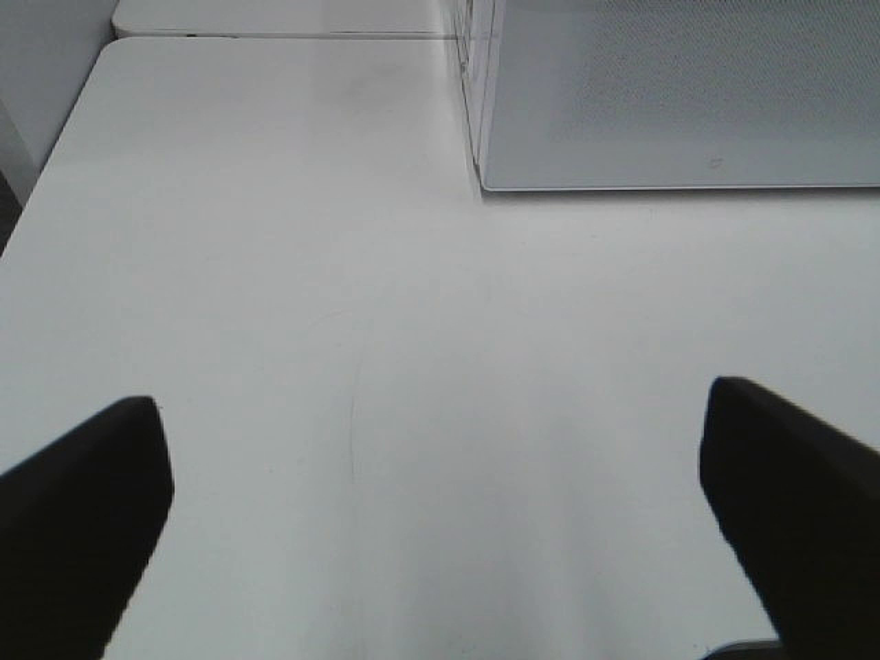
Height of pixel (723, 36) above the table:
14.1 centimeters
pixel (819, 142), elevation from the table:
5.5 centimeters
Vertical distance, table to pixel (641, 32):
14.4 centimeters
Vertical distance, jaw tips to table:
24.7 centimeters
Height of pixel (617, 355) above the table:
0.0 centimeters
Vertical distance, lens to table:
35.8 centimeters
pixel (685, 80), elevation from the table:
10.9 centimeters
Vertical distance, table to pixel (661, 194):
0.0 centimeters
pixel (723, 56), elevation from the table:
12.7 centimeters
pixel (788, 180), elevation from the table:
1.8 centimeters
